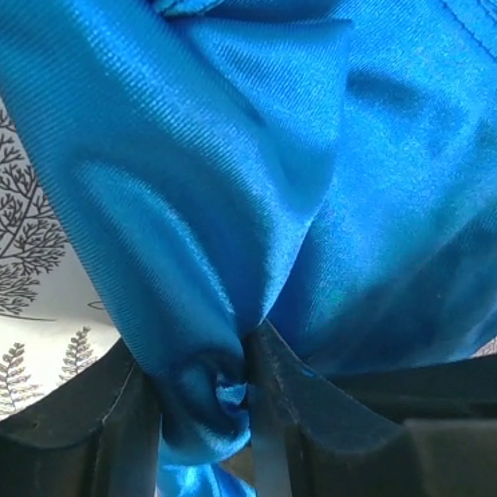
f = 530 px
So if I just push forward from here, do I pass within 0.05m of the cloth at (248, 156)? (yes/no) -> No
